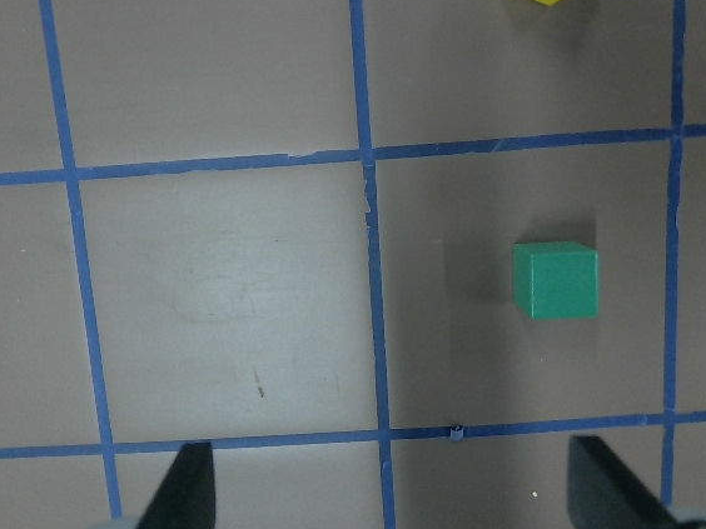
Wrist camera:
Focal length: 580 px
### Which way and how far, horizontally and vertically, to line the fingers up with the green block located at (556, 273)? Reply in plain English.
0.145 meters to the right and 0.007 meters up in the end effector's frame.

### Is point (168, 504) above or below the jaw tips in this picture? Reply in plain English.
In the picture, point (168, 504) is below the jaw tips.

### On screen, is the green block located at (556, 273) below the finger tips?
No.

